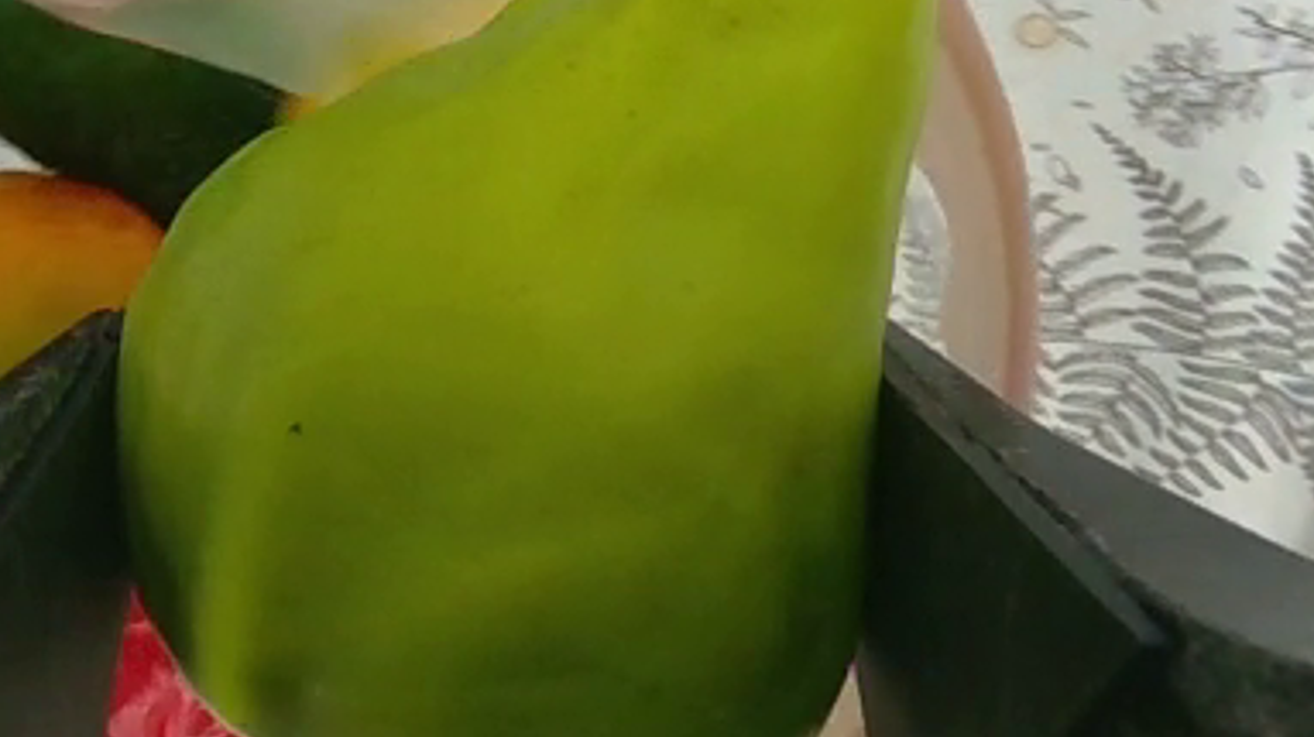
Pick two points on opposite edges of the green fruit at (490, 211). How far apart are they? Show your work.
Actual span ~ 5.4 cm
Edge pixels: (216, 177), (893, 261)
Span in the image = sqrt((893 - 216)**2 + (261 - 177)**2) = 682 px
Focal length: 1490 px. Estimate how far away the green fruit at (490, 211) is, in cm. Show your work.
Distance = focal length * actual span / span in the image = 1490 * 5.4 / 682 = 11.8 cm
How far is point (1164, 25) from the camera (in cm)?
33.9
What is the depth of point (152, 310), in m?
0.123
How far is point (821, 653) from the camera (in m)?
0.117
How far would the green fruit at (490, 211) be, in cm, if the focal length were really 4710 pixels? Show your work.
Distance = focal length * actual span / span in the image = 4710 * 5.4 / 682 = 37.3 cm
